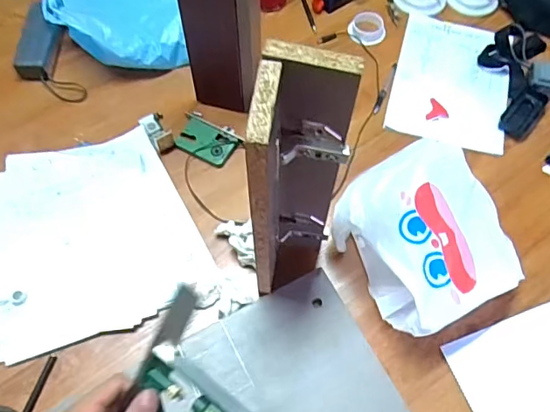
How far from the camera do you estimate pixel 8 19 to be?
99.2 cm

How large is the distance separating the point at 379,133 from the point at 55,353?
1.951 feet

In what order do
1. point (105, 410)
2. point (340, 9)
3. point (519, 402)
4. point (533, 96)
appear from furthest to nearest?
point (340, 9)
point (533, 96)
point (519, 402)
point (105, 410)

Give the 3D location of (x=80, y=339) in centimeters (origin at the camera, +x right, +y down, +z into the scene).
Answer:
(-26.5, 18.2, 69.2)

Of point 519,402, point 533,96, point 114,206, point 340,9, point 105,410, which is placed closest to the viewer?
point 105,410

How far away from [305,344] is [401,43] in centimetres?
60.7

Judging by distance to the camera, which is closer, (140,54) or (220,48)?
(220,48)

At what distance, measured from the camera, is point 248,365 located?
0.651 metres

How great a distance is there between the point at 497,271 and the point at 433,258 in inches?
4.04

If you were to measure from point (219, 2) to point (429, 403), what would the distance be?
2.016 ft

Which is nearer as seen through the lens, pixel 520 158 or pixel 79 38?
pixel 520 158

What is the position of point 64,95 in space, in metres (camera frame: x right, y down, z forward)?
(-0.365, -0.192, 0.882)

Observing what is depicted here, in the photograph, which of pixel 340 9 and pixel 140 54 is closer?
pixel 140 54

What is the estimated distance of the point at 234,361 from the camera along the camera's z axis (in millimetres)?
652

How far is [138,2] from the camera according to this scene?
0.915 m

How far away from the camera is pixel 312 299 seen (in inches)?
27.37

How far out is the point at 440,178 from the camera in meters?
0.645

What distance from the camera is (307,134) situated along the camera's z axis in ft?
1.597

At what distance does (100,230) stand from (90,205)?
44mm

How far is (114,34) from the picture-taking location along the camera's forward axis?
0.844 m

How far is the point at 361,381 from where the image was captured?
0.634 m

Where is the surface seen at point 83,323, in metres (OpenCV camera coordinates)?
(-0.264, 0.163, 0.701)

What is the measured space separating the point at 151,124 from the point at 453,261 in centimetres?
53.5
